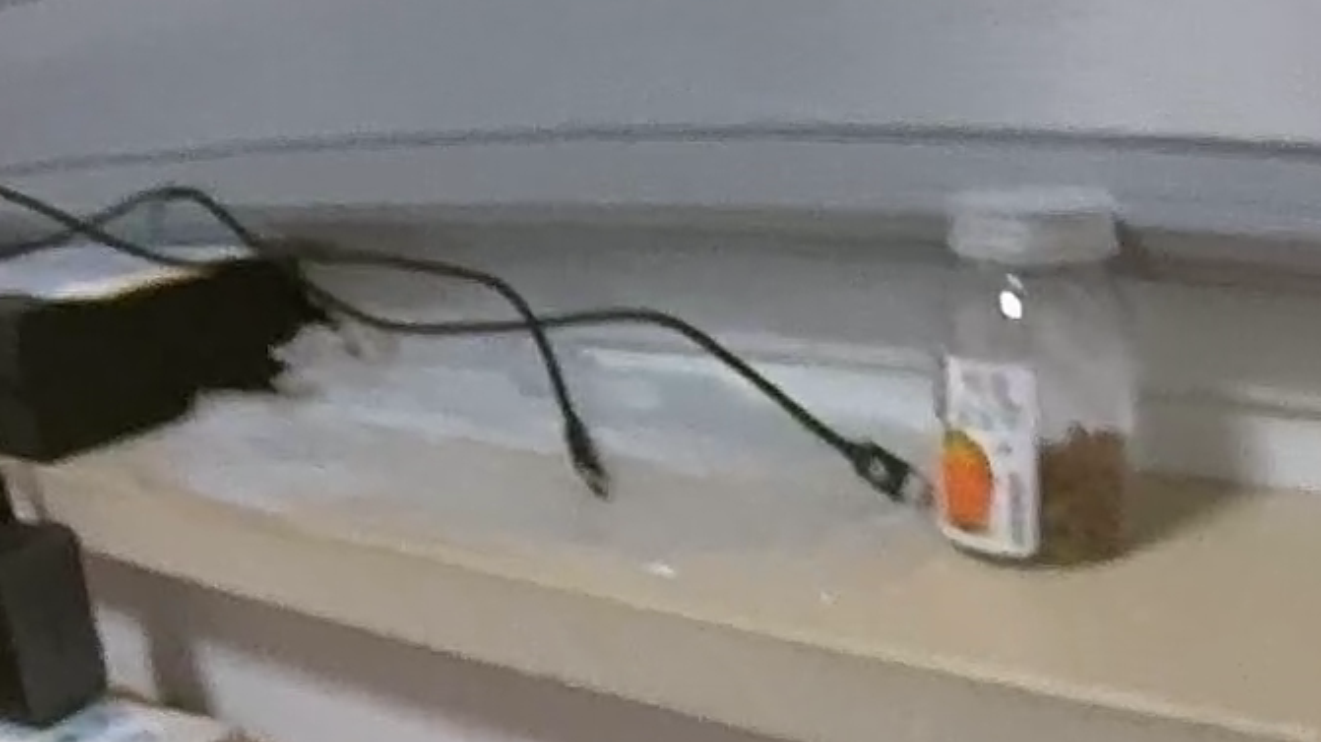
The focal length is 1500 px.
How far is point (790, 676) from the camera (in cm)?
32.3
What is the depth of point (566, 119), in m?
0.446
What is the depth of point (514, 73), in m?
0.451
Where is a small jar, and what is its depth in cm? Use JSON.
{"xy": [1036, 349], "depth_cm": 33.7}
